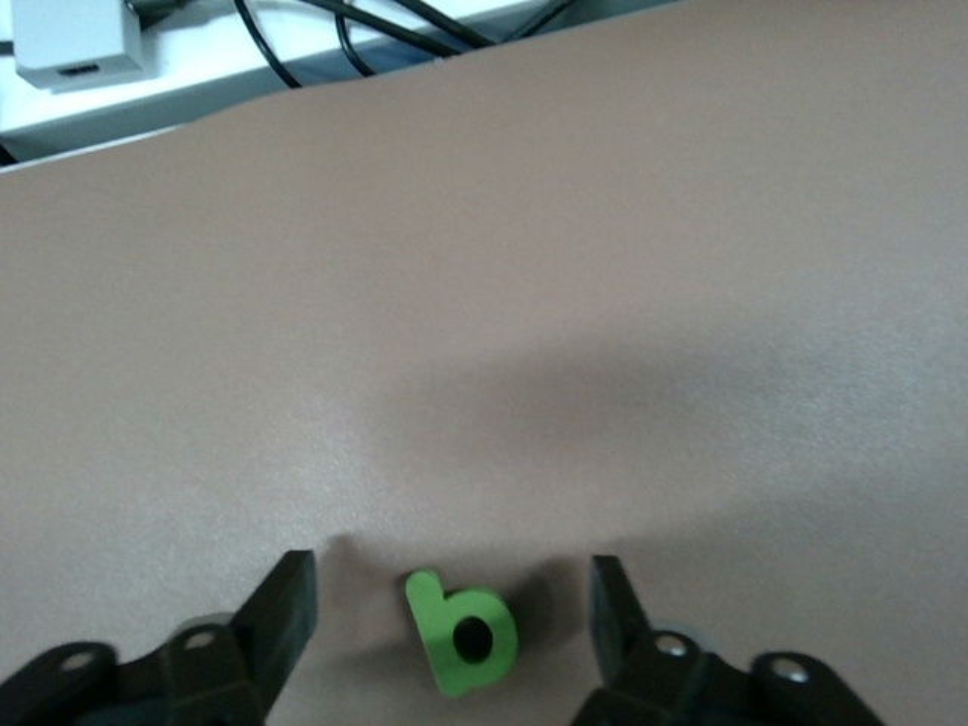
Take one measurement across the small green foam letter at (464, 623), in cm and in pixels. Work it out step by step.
Physical size ≈ 2.4 cm
Endpoints: (421, 639), (506, 609)
Size in the image = sqrt((506 - 421)^2 + (639 - 609)^2) = 90 px
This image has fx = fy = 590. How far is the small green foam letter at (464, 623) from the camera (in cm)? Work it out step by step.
Distance = focal length * physical size / size in the image = 590 * 2.4 / 90 = 15.7 cm
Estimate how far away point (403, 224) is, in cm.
18.3
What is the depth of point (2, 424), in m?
0.175
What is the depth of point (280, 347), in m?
0.177
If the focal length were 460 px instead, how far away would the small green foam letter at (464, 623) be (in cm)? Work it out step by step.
Distance = focal length * physical size / size in the image = 460 * 2.4 / 90 = 12.3 cm
